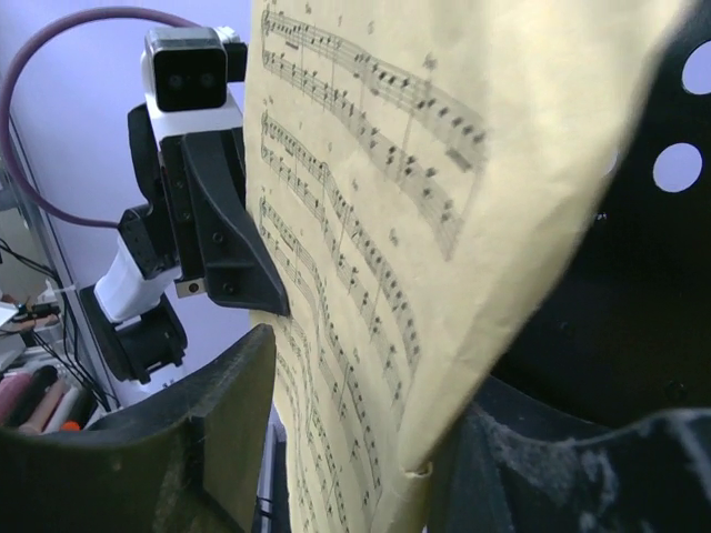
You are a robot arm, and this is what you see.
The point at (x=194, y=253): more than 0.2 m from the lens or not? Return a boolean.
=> True
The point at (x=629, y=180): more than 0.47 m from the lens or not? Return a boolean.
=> False
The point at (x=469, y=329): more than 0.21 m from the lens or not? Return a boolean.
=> False
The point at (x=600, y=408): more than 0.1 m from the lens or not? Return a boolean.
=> True
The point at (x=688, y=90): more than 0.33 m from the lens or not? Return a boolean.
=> False
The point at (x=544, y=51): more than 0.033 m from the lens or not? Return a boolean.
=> True
